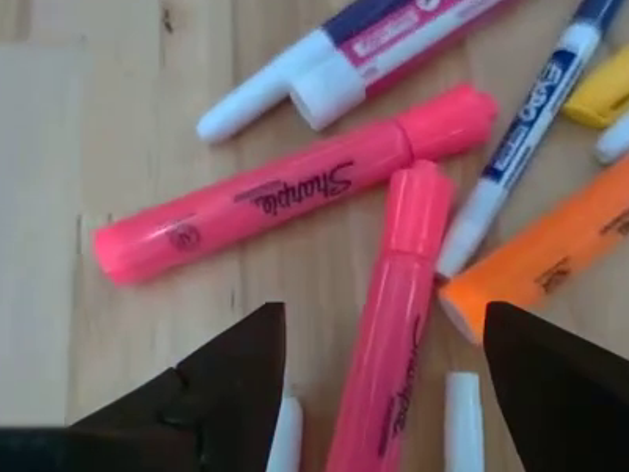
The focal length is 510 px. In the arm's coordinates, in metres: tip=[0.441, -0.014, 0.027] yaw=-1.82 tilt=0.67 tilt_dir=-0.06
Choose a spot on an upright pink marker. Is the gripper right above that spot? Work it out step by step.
Upright pink marker: pixel (386, 344)
Spot straight below the gripper: (396, 341)
Gap right in the image ≈ -0.002 m
Gap up in the image ≈ 0.000 m
Image right, in the arm's axes = (cos(yaw), sin(yaw)) = (cos(-1.82), sin(-1.82)) = (-0.247, -0.969)
Image up, in the arm's axes = (-sin(yaw), cos(yaw)) = (0.969, -0.247)
Move = gap right × image right + gap up × image up = -0.002 × (-0.247, -0.969) + 0.000 × (0.969, -0.247) = (0.000, 0.002) m
Target = tip + move = (0.441, -0.014) + (0.000, 0.002) = (0.441, -0.012) m
Length of the move = √(0.000² + 0.002²) = 0.002 m
Lined up (within 0.02 m)? 0.002 < 0.02, so yes
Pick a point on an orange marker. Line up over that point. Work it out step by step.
Orange marker: pixel (625, 188)
Spot straight below the gripper: (396, 341)
Gap right in the image ≈ 0.062 m
Gap up in the image ≈ 0.039 m
Image right, in the arm's axes = (cos(yaw), sin(yaw)) = (cos(-1.82), sin(-1.82)) = (-0.247, -0.969)
Image up, in the arm's axes = (-sin(yaw), cos(yaw)) = (0.969, -0.247)
Move = gap right × image right + gap up × image up = 0.062 × (-0.247, -0.969) + 0.039 × (0.969, -0.247) = (0.022, -0.070) m
Target = tip + move = (0.441, -0.014) + (0.022, -0.070) = (0.463, -0.084) m
Length of the move = √(0.022² + (-0.070)²) = 0.073 m
Lined up before moving (within 0.02 m)? 0.073 ≥ 0.02, so no
